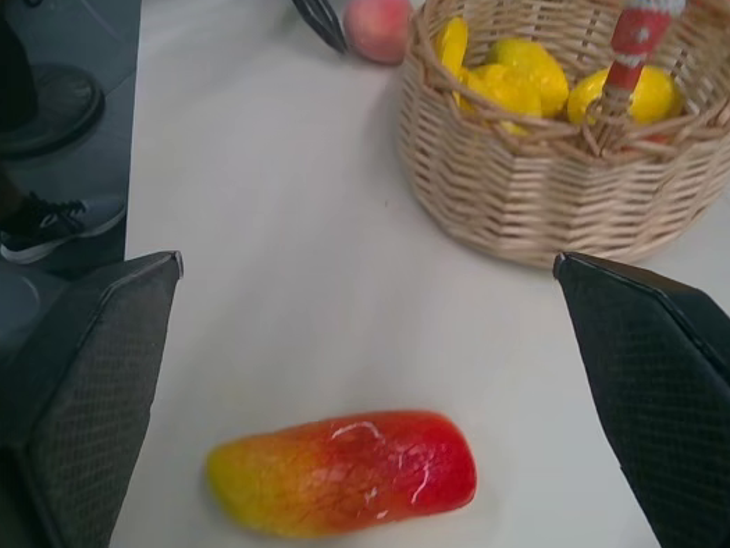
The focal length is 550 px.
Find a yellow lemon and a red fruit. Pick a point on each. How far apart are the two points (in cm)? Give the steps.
Yellow lemon: at (497, 82), depth ≈ 34.7 cm
Red fruit: at (363, 470), depth ≈ 22.3 cm
Offset in the image plane ≈ 20.9 cm
Depth offset = 34.7 − 22.3 = 12.4 cm
Distance = √(offset in the image plane² + depth offset²) = √(20.9² + 12.4²) = 24.3 cm
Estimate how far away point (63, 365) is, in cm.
6.1
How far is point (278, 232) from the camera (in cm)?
34.3
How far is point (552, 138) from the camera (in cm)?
25.3
